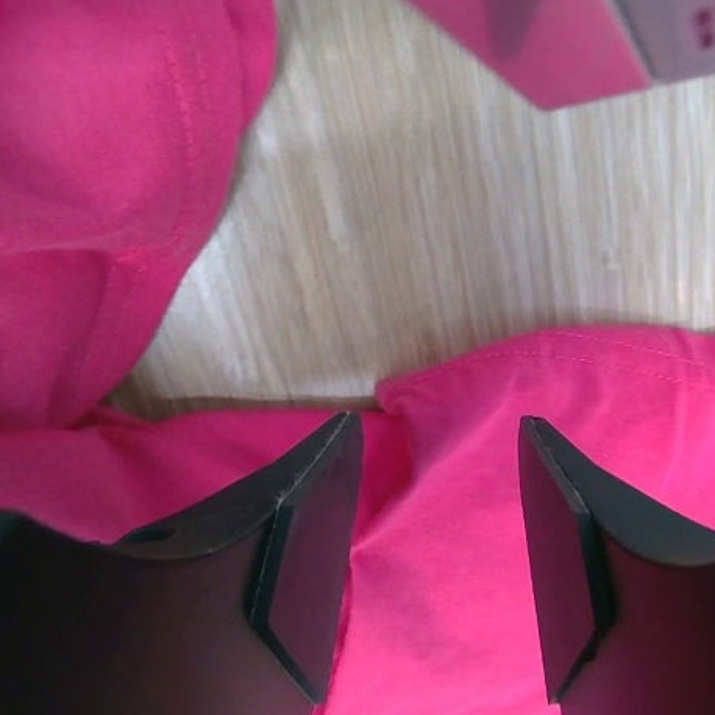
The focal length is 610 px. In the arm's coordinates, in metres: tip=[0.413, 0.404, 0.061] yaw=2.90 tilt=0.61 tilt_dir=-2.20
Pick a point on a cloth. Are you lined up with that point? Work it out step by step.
Cloth: pixel (103, 96)
Spot straight below the gripper: (413, 386)
Gap right in the picture: about -0.065 m
Gap up in the picture: about 0.074 m
Picture right, in the arm's axes = (cos(yaw), sin(yaw)) = (cos(2.90), sin(2.90)) = (-0.971, 0.239)
Picture up, in the arm's axes = (-sin(yaw), cos(yaw)) = (-0.239, -0.971)
Move = gap right * picture right + gap up * picture up = -0.065 * (-0.971, 0.239) + 0.074 * (-0.239, -0.971) = (0.045, -0.087) m
Goal = tip + move = (0.413, 0.404) + (0.045, -0.087) = (0.458, 0.317) m
Length of the move = sqrt(0.045^2 + (-0.087)^2) = 0.098 m
Lined up (within 0.02 m)? 0.098 >= 0.02, so no
